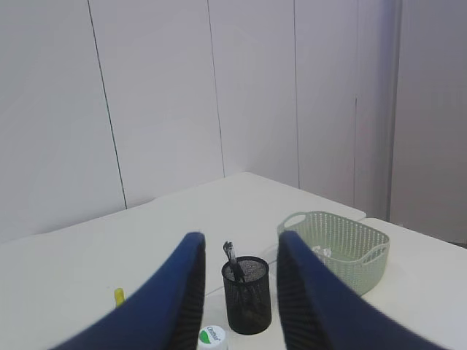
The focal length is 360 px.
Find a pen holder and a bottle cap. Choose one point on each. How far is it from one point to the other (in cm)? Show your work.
Pen holder: pixel (246, 295), depth ≈ 59.7 cm
Bottle cap: pixel (211, 338), depth ≈ 37.2 cm
Gap across the image ≈ 5.9 cm
Depth gap = 59.7 − 37.2 = 22.5 cm
Total distance = √(gap across the image² + depth gap²) = √(5.9² + 22.5²) = 23.3 cm
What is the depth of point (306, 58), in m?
1.557
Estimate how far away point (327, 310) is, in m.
0.074
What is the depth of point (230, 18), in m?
1.298
